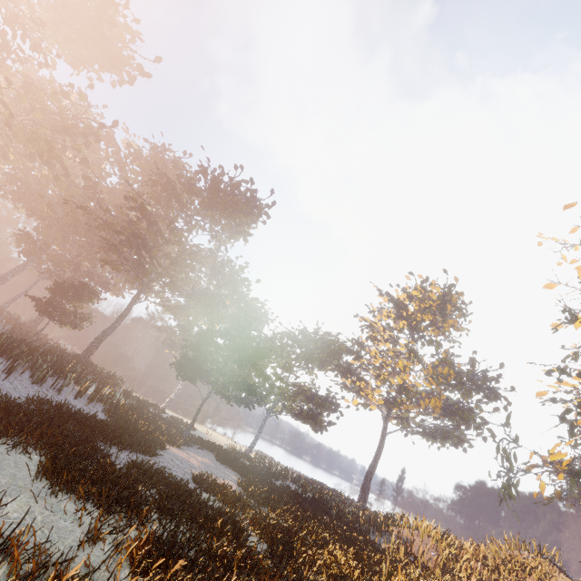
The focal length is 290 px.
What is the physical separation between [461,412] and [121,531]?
38.3 metres

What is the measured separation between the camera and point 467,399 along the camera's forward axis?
32.7m

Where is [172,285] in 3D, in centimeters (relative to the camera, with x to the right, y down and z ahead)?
(-1216, -51, 2981)

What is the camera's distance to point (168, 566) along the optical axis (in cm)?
568

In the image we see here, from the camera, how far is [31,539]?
4.65 m

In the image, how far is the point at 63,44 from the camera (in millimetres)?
33750

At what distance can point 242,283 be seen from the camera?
37656 mm

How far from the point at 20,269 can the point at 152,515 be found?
163 feet

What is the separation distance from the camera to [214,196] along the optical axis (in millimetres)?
32906

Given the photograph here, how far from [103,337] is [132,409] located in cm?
1429

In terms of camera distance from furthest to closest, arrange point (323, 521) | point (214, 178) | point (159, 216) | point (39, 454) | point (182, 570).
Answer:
point (159, 216) → point (214, 178) → point (323, 521) → point (39, 454) → point (182, 570)

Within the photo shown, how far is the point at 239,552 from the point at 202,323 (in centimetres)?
3925

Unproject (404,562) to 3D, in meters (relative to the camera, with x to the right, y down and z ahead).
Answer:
(6.50, 15.50, 16.56)

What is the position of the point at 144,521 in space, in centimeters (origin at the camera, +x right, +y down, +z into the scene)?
(-349, 554, 696)

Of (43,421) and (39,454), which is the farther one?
(43,421)

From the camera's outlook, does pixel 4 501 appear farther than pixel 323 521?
No

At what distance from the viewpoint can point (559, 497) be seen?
77.3 ft

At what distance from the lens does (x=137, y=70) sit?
121 feet

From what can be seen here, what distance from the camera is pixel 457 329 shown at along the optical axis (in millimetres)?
39469

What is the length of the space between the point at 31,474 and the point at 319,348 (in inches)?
1362

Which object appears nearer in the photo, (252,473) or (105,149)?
(252,473)

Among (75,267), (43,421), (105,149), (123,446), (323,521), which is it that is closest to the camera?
(43,421)

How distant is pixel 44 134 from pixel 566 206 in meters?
49.2
